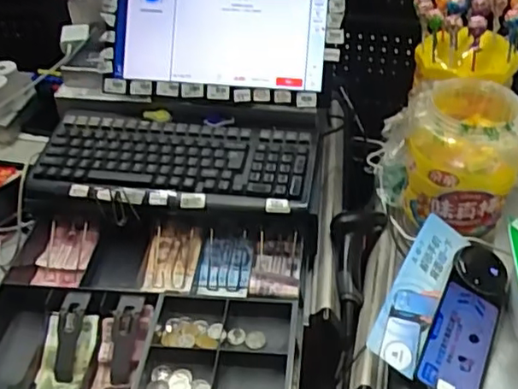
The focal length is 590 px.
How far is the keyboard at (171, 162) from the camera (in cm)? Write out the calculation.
Endpoints: (45, 146), (308, 165)
Physical span ≈ 38.0 cm
Span in pixels = √((308 − 45)² + (165 − 146)²) = 264 px
Distance from the camera = focal length × physical span / span in pixels = 590 × 38.0 / 264 = 84.9 cm
